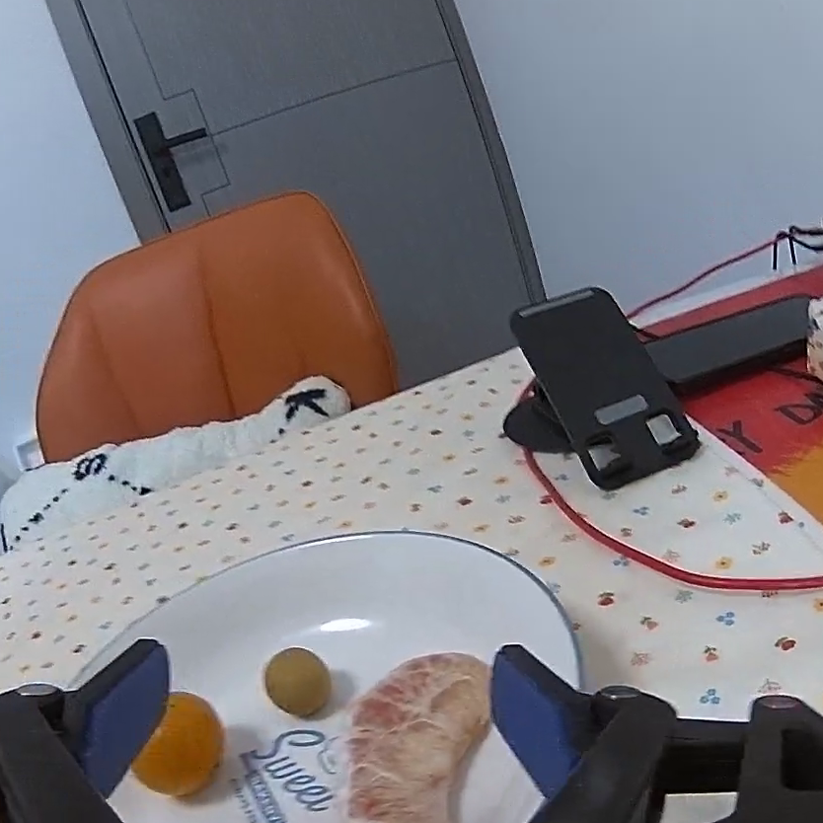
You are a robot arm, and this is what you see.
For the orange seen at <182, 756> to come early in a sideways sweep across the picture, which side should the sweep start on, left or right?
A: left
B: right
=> A
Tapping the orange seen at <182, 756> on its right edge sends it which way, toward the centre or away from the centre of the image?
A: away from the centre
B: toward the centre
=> A
